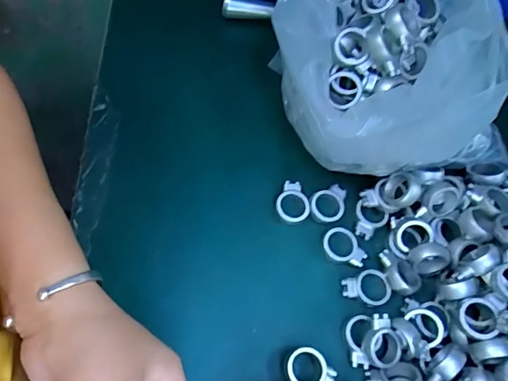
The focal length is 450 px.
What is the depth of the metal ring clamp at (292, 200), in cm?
34.3
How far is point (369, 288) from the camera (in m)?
0.318
